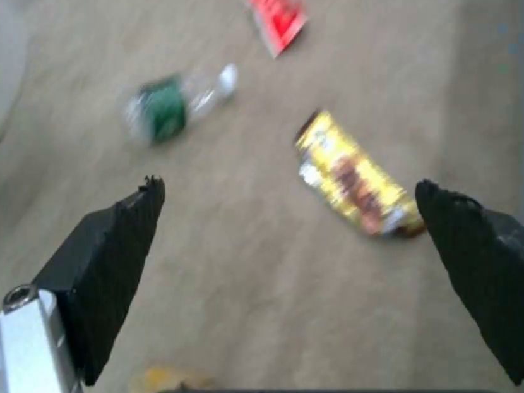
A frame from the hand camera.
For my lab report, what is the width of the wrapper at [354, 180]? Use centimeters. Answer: I'd put it at 8.4 cm.
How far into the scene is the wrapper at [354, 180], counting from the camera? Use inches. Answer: Approximately 16.9 in.
